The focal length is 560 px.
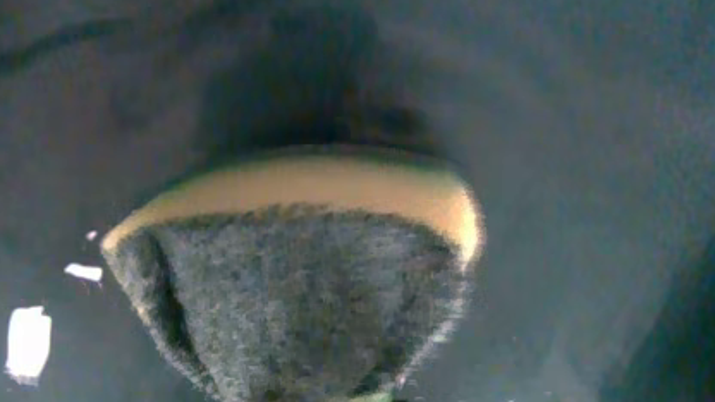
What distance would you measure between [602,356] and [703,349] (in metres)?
0.021

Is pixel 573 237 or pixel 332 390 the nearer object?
pixel 332 390

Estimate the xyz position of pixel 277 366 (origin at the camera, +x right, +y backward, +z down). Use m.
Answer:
(-0.011, -0.077, 0.023)

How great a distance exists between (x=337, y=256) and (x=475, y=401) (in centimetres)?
5.6

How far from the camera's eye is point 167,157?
0.090 meters

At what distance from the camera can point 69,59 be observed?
0.085 m

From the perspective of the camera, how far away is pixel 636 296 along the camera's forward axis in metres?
0.108

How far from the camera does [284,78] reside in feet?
0.293

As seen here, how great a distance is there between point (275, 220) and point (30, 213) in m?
0.047

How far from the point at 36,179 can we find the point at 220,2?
4.1cm

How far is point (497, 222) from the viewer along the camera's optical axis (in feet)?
0.330

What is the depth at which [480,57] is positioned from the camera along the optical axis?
0.093m

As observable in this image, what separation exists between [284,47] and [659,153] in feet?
0.220

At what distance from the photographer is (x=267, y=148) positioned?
0.301 ft

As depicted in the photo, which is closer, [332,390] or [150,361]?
[332,390]

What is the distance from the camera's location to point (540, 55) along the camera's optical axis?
0.307 ft

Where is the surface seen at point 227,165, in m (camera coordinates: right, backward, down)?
(-0.021, -0.088, -0.006)

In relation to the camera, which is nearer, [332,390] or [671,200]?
[332,390]

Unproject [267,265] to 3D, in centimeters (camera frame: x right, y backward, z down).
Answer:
(-1.2, -7.4, 0.9)

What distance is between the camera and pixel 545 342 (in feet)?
0.356

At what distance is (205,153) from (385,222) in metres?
0.035
